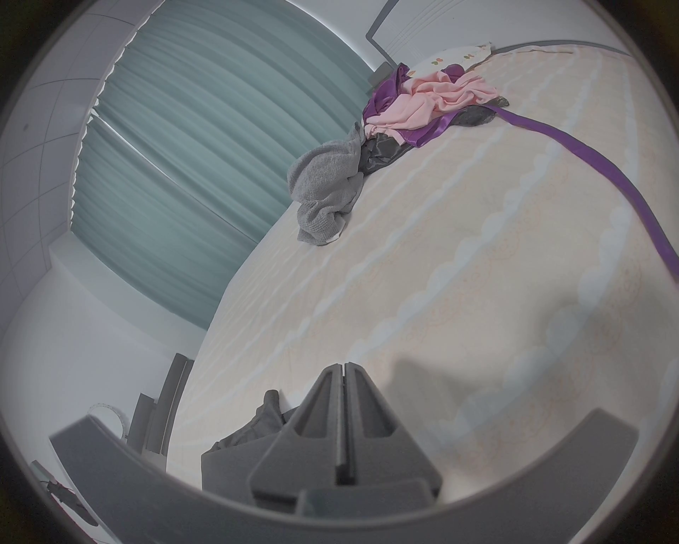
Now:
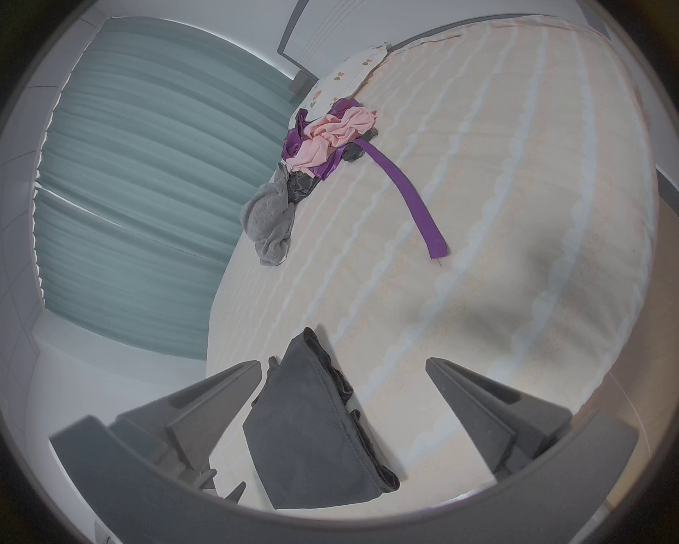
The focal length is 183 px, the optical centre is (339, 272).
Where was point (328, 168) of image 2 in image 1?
[429, 133]
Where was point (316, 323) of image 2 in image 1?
[395, 373]
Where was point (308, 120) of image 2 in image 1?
[409, 75]
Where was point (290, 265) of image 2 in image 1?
[346, 246]
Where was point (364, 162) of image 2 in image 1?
[497, 125]
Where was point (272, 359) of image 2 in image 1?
[272, 395]
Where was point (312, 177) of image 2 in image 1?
[400, 144]
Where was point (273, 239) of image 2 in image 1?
[328, 205]
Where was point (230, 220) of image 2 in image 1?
[274, 197]
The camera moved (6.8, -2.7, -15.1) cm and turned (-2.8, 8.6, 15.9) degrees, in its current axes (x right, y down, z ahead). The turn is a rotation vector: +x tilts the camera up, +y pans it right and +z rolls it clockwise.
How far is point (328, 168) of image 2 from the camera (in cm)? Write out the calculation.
Same point in image 1: (429, 133)
Lens distortion: too large to triangulate
Depth ≈ 40.1 cm
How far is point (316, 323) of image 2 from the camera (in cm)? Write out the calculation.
Same point in image 1: (395, 373)
Lens distortion: too large to triangulate
Depth ≈ 26.3 cm
